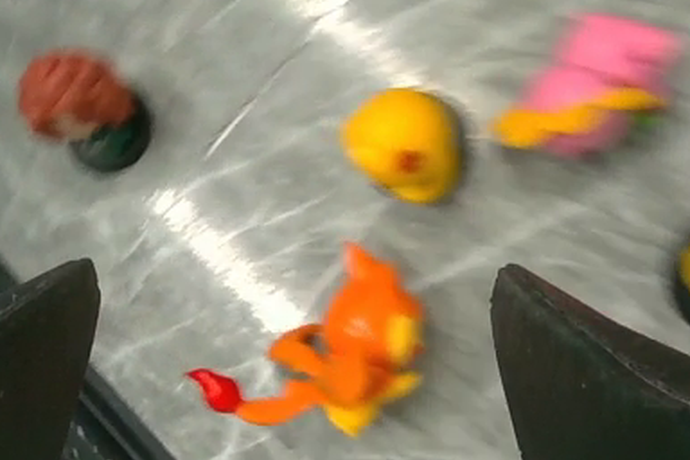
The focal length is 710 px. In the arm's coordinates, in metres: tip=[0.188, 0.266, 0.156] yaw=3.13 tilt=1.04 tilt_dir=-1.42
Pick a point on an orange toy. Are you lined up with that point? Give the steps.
Orange toy: at (369, 331)
Where the gripper would land if lowered vertically: (389, 287)
Gap right in the image ≈ -0.007 m
Gap up in the image ≈ -0.016 m
Image right, in the arm's axes = (cos(yaw), sin(yaw)) = (cos(3.13), sin(3.13)) = (-1.000, 0.012)
Image up, in the arm's axes = (-sin(yaw), cos(yaw)) = (-0.012, -1.000)
Move = gap right × image right + gap up × image up = -0.007 × (-1.000, 0.012) + (-0.016) × (-0.012, -1.000) = (0.007, 0.016) m
Target = tip + move = (0.188, 0.266) + (0.007, 0.016) = (0.195, 0.282) m
Distance to move = √(0.007² + 0.016²) = 0.017 m
Lined up (within 0.02 m)? 0.017 < 0.02, so yes
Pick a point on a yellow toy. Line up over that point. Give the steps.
Yellow toy: at (401, 137)
Where the gripper would land if lowered vertically: (389, 287)
Gap right in the image ≈ 0.010 m
Gap up in the image ≈ 0.050 m
Image right, in the arm's axes = (cos(yaw), sin(yaw)) = (cos(3.13), sin(3.13)) = (-1.000, 0.012)
Image up, in the arm's axes = (-sin(yaw), cos(yaw)) = (-0.012, -1.000)
Move = gap right × image right + gap up × image up = 0.010 × (-1.000, 0.012) + 0.050 × (-0.012, -1.000) = (-0.011, -0.050) m
Target = tip + move = (0.188, 0.266) + (-0.011, -0.050) = (0.177, 0.216) m
Distance to move = √((-0.011)² + (-0.050)²) = 0.051 m
Already lined up (within 0.02 m)? 0.051 ≥ 0.02, so no
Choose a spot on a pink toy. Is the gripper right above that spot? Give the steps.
Pink toy: at (577, 110)
Where the gripper would land if lowered vertically: (389, 287)
Gap right in the image ≈ 0.068 m
Gap up in the image ≈ 0.058 m
Image right, in the arm's axes = (cos(yaw), sin(yaw)) = (cos(3.13), sin(3.13)) = (-1.000, 0.012)
Image up, in the arm's axes = (-sin(yaw), cos(yaw)) = (-0.012, -1.000)
Move = gap right × image right + gap up × image up = 0.068 × (-1.000, 0.012) + 0.058 × (-0.012, -1.000) = (-0.069, -0.057) m
Target = tip + move = (0.188, 0.266) + (-0.069, -0.057) = (0.119, 0.209) m
Distance to move = √((-0.069)² + (-0.057)²) = 0.089 m
Lined up (within 0.02 m)? 0.089 ≥ 0.02, so no
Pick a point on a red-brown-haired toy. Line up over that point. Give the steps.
Red-brown-haired toy: at (74, 97)
Where the gripper would land if lowered vertically: (389, 287)
Gap right in the image ≈ -0.123 m
Gap up in the image ≈ 0.076 m
Image right, in the arm's axes = (cos(yaw), sin(yaw)) = (cos(3.13), sin(3.13)) = (-1.000, 0.012)
Image up, in the arm's axes = (-sin(yaw), cos(yaw)) = (-0.012, -1.000)
Move = gap right × image right + gap up × image up = -0.123 × (-1.000, 0.012) + 0.076 × (-0.012, -1.000) = (0.122, -0.077) m
Target = tip + move = (0.188, 0.266) + (0.122, -0.077) = (0.310, 0.189) m
Distance to move = √(0.122² + (-0.077)²) = 0.144 m
Already lined up (within 0.02 m)? 0.144 ≥ 0.02, so no
